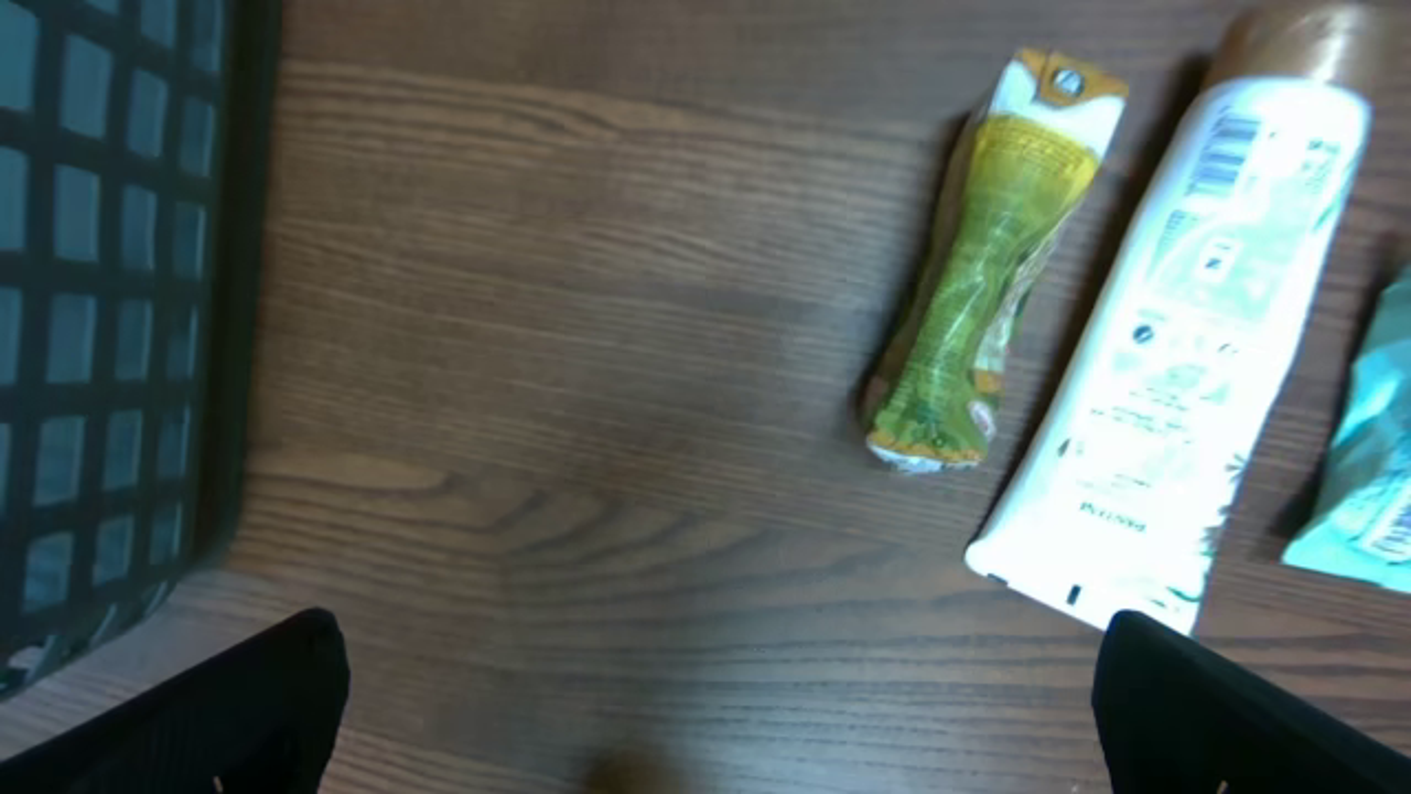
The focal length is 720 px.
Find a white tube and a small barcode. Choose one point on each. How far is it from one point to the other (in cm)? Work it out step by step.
White tube: pixel (1105, 526), depth ≈ 24.8 cm
Small barcode: pixel (1237, 131), depth ≈ 22.4 cm
Offset in the image plane ≈ 13.2 cm
Depth offset = 24.8 − 22.4 = 2.4 cm
Straight-line distance = √(offset in the image plane² + depth offset²) = √(13.2² + 2.4²) = 13.4 cm
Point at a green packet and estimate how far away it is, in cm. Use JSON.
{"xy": [1350, 543], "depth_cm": 24.6}
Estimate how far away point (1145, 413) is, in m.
0.24
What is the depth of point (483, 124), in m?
0.29
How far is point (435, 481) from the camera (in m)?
0.30
